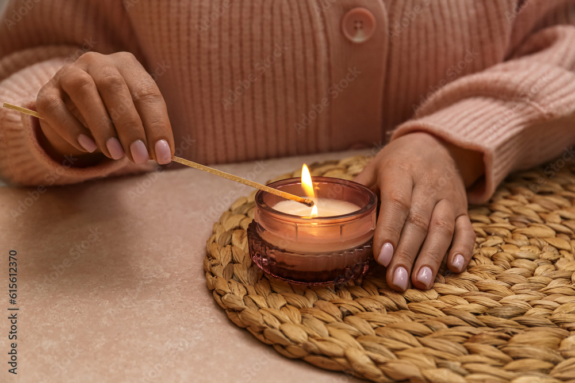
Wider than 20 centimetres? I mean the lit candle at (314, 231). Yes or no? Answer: No
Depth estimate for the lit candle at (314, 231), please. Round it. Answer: Roughly 48 centimetres
